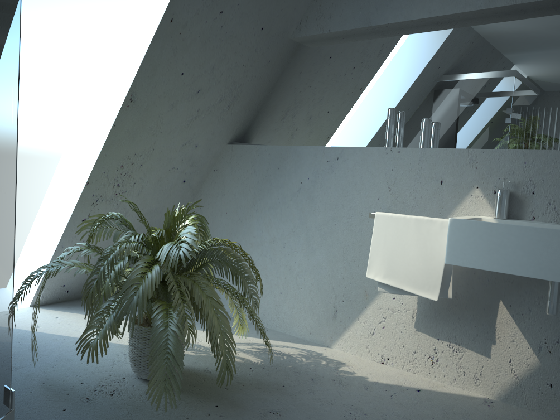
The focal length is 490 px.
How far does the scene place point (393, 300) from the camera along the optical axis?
276cm

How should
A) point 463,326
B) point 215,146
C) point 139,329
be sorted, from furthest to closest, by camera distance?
point 215,146 → point 463,326 → point 139,329

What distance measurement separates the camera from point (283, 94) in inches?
133

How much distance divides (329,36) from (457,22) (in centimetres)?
78

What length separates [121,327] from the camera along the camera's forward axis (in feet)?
10.3

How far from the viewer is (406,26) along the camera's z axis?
2789 millimetres

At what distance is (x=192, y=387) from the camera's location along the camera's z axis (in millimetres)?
2350

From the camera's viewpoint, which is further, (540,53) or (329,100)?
(329,100)

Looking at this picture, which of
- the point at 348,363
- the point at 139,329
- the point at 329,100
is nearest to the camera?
the point at 139,329

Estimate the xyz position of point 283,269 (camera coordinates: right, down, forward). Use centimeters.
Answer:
(2, 39, 325)

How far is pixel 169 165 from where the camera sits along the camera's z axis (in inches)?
131

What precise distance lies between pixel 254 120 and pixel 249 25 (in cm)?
77

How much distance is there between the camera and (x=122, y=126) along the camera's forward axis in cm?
286

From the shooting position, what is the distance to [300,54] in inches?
129

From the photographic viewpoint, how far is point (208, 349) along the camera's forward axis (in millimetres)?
2864

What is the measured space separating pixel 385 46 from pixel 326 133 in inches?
24.8

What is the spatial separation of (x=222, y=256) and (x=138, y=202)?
1171 mm

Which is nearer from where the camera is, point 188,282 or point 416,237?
point 188,282

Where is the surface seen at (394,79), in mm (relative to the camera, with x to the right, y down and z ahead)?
(664, -757, 2867)

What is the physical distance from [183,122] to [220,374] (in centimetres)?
164

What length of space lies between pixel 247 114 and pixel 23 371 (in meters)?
2.07

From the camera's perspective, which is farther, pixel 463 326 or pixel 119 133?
pixel 119 133

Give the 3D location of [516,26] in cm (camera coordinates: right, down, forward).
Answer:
(118, -91, 246)
